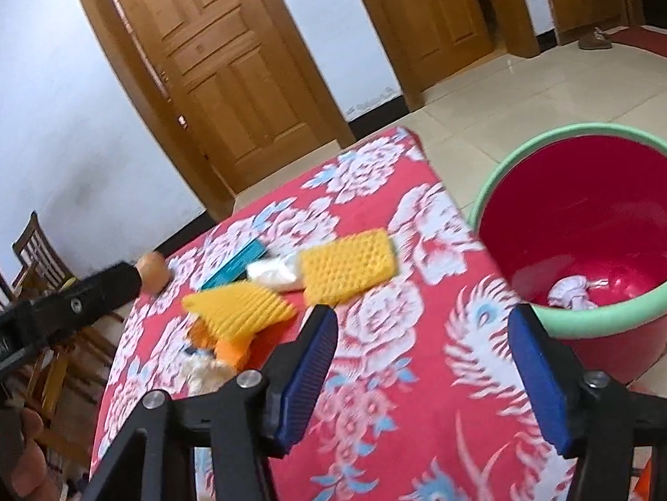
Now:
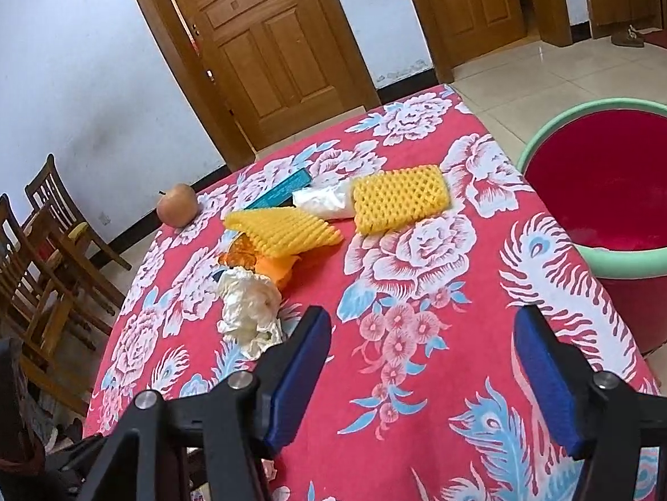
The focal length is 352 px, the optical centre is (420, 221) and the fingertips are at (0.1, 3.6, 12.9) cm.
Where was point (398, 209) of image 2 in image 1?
[345, 281]
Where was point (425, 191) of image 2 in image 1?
[371, 259]
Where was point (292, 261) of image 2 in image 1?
[249, 341]
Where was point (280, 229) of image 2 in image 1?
[232, 311]
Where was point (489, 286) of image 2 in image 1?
[435, 362]
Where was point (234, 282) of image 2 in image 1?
[193, 370]
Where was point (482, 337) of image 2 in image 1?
[428, 417]
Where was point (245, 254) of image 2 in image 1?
[207, 334]
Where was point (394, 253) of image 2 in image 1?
[344, 328]
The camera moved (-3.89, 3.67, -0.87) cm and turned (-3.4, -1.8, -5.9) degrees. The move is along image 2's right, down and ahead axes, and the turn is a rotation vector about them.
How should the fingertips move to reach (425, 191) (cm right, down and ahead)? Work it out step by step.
Same point in image 1: (371, 259)
Lens distortion: small
Corrected for the turn = (371, 259) rotated by (3.4, 1.8, 5.9) degrees = (380, 233)
Parallax in x = 380 - 425 = -45 px
Pixels from centre = 380 - 420 = -40 px
Depth = (focal length * move right - pixels from centre * move ahead) / parallax = (352 * (-3.89) - (-40) * (-0.87)) / (-45) = (-1369.28 - 34.8) / (-45) = -1404.08 / (-45) = 31.2 cm
Right of the camera = (x - centre x) * depth / focal length = (425 - 420) * 31.2 / 352 = 0.4 cm
Down from the camera = (y - centre y) * depth / focal length = (191 - 221) * 31.2 / 352 = -2.7 cm
Offset = (right, down, depth) - fingertips = (0.4, -2.7, 31.2) - (0.1, 3.6, 12.9) = (0.3, -6.3, 18.3) cm
If I closed now, would that point be between the fingertips? no
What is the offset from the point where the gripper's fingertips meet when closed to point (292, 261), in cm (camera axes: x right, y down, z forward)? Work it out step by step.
Same point in image 1: (249, 341)
Lens distortion: too large to triangulate
Depth ≈ 27.5 cm
Right of the camera ≈ -10.6 cm
Down from the camera ≈ 3.3 cm
Offset = (right, down, depth) - fingertips = (-10.6, 3.3, 27.5) - (0.1, 3.6, 12.9) = (-10.7, -0.3, 14.6) cm
If I closed now, would that point be between the fingertips? no
